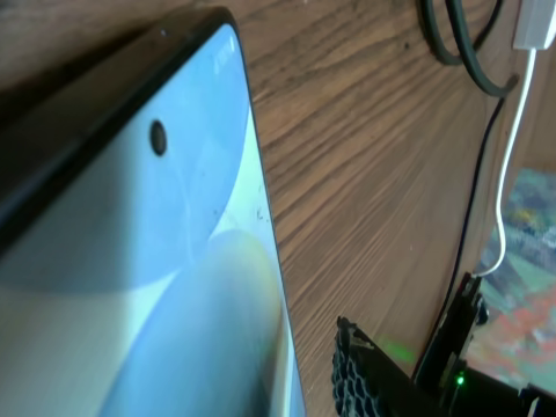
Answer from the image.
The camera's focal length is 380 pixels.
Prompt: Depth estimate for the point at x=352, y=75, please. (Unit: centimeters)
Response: 12.1 centimeters.

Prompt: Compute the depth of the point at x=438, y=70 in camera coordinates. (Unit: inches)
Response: 7.3 inches.

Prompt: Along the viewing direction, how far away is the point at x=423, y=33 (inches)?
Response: 6.3 inches.

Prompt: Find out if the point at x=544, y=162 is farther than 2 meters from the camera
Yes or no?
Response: No.

